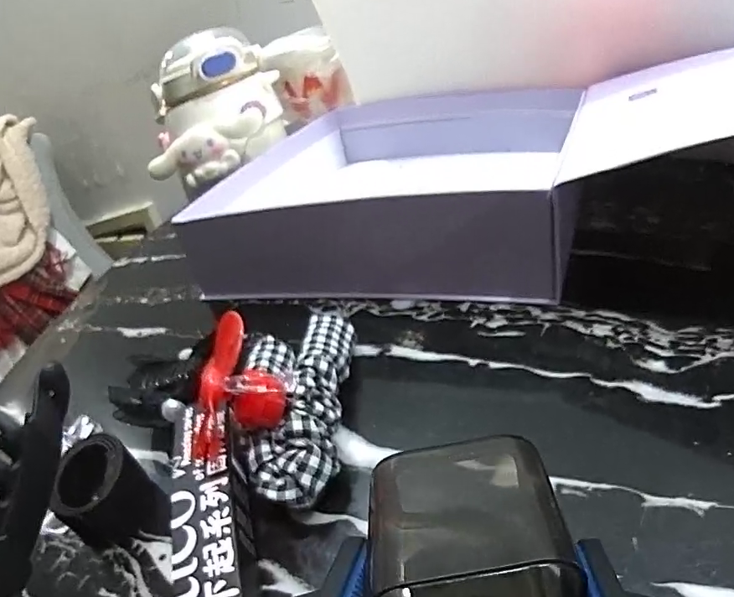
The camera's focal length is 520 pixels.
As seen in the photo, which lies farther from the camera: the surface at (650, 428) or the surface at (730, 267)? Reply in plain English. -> The surface at (730, 267) is further away.
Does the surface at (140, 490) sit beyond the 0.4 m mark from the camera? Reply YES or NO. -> NO
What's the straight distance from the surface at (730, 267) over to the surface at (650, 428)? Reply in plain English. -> Looks like 0.129 m.
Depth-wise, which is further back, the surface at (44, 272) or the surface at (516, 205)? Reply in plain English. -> The surface at (44, 272) is more distant.
